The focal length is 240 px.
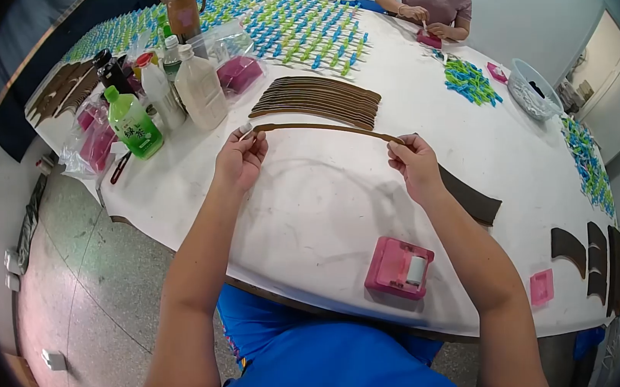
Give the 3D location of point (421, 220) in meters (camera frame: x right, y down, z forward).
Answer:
(0.232, 0.059, 0.447)

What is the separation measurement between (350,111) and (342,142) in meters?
0.089

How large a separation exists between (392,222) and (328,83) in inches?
15.86

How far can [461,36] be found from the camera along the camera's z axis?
717 millimetres

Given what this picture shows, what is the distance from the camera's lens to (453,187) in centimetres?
48.1

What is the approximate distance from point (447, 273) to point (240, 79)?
0.668m

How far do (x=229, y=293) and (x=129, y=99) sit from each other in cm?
48.9

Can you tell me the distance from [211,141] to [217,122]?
0.181 feet

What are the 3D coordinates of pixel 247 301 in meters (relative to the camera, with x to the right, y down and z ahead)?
(-0.146, 0.248, 0.486)

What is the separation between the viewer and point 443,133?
544mm

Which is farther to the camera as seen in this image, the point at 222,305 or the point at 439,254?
the point at 222,305

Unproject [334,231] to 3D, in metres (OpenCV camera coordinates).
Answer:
(0.046, 0.072, 0.437)

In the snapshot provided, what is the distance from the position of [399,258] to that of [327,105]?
15.32 inches

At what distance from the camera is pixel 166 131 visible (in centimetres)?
52.2

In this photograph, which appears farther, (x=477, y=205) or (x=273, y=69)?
(x=273, y=69)

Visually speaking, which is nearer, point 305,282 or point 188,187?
point 305,282

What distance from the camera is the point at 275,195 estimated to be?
464 mm

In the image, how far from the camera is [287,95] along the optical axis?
557 millimetres

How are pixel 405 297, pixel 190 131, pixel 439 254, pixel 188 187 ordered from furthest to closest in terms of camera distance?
pixel 190 131, pixel 188 187, pixel 439 254, pixel 405 297

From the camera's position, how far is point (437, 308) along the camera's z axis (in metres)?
0.372

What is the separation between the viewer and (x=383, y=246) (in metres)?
0.396

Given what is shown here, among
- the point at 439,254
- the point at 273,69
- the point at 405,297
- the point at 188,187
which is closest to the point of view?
the point at 405,297

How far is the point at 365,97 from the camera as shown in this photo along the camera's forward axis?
0.567 m
